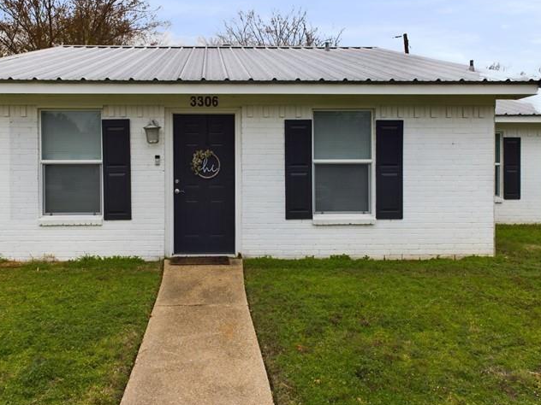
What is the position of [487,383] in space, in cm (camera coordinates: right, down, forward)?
(141, 119, 308)

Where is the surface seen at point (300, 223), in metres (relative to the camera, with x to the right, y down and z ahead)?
(0.42, 0.31, 6.58)

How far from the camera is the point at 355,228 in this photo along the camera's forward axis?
22.1 feet

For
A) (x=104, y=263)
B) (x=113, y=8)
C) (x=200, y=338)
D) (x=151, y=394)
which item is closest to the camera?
(x=151, y=394)

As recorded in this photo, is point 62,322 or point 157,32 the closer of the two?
point 62,322

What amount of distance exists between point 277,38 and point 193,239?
19.6 meters

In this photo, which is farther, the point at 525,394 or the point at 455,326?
the point at 455,326

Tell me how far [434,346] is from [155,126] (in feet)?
14.5

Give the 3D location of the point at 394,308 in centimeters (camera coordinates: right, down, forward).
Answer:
(119, 104, 451)

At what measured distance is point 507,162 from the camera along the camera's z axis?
420 inches

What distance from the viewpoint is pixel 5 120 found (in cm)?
590

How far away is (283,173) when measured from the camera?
650cm

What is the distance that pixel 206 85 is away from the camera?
5947 mm

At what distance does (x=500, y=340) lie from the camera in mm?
3817

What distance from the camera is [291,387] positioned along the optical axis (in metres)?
2.88

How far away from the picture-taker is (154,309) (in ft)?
14.1

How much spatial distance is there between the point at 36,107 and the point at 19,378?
443 centimetres

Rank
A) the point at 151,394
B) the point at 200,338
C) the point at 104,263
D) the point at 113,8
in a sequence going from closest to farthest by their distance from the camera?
1. the point at 151,394
2. the point at 200,338
3. the point at 104,263
4. the point at 113,8

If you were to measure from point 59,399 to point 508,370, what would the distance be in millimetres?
3020

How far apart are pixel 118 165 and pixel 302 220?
2.79m

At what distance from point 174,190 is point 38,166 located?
1961 mm

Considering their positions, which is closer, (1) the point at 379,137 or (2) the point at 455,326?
(2) the point at 455,326

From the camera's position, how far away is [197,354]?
337 centimetres
